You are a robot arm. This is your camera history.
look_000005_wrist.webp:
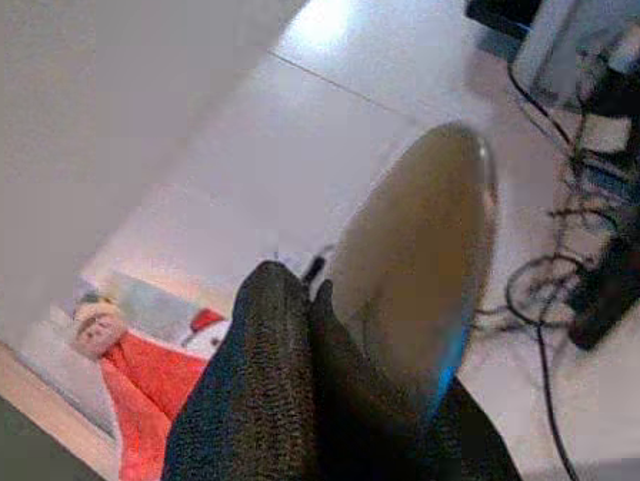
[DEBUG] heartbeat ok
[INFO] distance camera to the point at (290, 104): 37.2 in
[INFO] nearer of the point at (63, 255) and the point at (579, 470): the point at (579, 470)
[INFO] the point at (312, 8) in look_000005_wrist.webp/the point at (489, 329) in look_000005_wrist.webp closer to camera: the point at (489, 329) in look_000005_wrist.webp
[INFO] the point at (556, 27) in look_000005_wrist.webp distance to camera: 31.4 in
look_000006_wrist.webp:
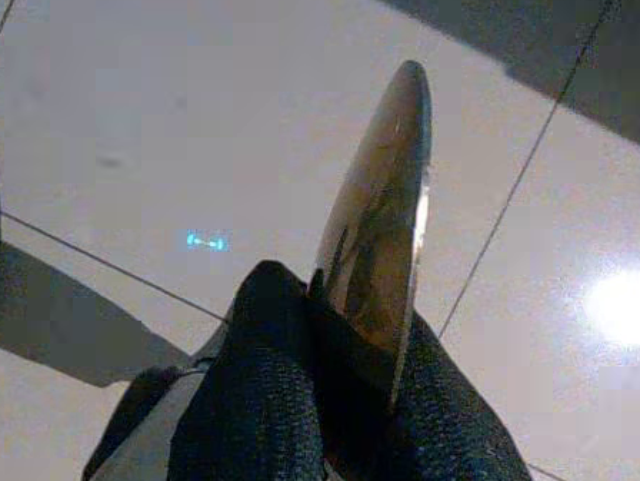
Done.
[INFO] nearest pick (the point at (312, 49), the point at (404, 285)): the point at (404, 285)
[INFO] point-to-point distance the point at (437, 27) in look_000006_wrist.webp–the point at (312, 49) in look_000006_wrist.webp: 5.2 in
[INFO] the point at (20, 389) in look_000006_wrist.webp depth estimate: 23.6 in
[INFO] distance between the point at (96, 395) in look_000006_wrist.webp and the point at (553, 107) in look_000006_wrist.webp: 22.5 in
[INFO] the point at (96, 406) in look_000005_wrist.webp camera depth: 29.9 in
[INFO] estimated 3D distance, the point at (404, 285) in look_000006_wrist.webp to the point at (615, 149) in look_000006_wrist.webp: 25.3 in
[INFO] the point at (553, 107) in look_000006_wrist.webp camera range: 24.2 in
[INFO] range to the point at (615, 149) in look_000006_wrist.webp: 24.5 in
